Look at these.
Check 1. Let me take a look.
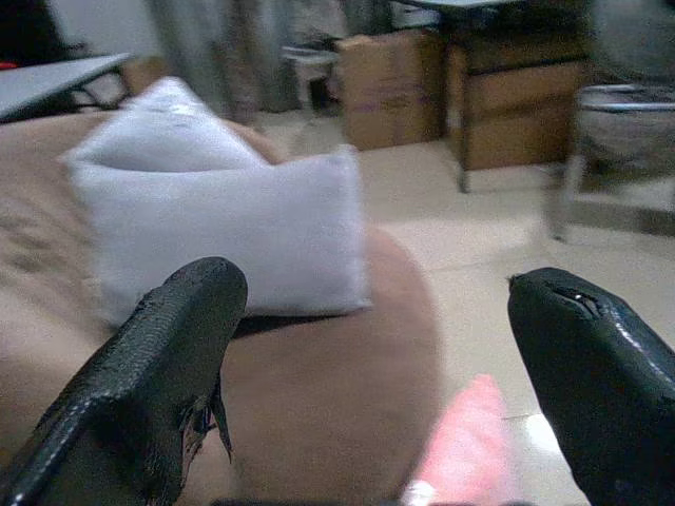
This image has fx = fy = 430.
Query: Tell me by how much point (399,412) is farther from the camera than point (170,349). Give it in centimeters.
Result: 48.5 cm more distance.
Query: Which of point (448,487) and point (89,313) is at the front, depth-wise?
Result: It's point (448,487).
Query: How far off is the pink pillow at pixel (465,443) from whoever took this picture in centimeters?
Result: Maybe 54.3 cm.
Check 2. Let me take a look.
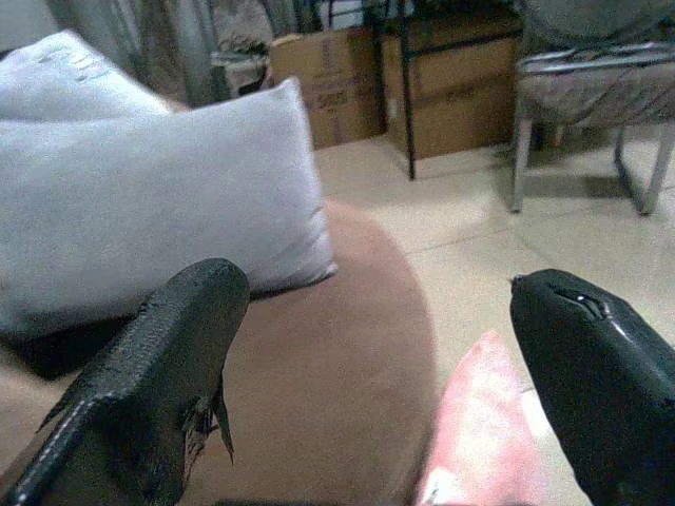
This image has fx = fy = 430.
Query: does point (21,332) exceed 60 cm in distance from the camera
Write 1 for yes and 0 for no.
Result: 0
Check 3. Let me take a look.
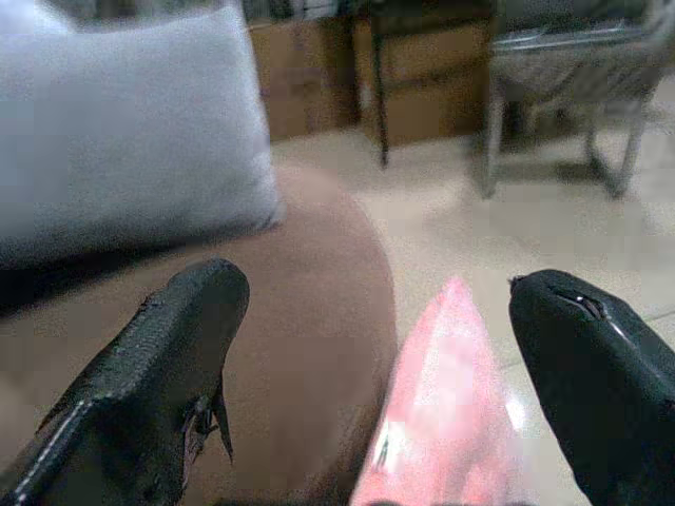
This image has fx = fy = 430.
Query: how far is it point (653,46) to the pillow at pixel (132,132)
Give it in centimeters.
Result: I'd say 125.8 cm.
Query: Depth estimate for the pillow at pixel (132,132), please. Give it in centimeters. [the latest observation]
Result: About 40.4 cm from the camera.
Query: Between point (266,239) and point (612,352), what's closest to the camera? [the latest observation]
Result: That would be point (612,352).
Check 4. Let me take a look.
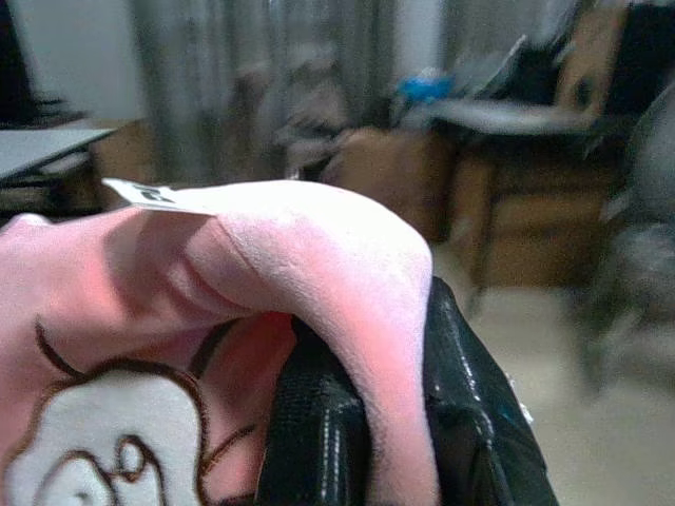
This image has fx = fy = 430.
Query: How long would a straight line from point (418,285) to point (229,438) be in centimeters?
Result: 5.7 cm or so.
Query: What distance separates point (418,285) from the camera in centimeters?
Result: It's about 7.1 cm away.
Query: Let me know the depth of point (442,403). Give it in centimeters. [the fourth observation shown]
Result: Around 5.9 cm.
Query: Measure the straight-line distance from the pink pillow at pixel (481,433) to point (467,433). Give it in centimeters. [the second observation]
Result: It's about 1.3 cm.
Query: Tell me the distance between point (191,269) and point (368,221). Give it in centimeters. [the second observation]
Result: About 65.5 cm, straight-line.
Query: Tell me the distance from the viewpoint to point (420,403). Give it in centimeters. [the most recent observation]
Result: I'd say 6.0 cm.
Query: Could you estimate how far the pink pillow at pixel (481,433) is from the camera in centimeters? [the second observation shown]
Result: Somewhere near 40.4 cm.
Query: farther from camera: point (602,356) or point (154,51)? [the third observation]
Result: Point (154,51) is more distant.
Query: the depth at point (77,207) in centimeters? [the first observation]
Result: That's 60.9 cm.
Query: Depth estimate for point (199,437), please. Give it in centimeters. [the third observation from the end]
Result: 7.6 cm.
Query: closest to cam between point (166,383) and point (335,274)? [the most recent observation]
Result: It looks like point (335,274) is nearer.
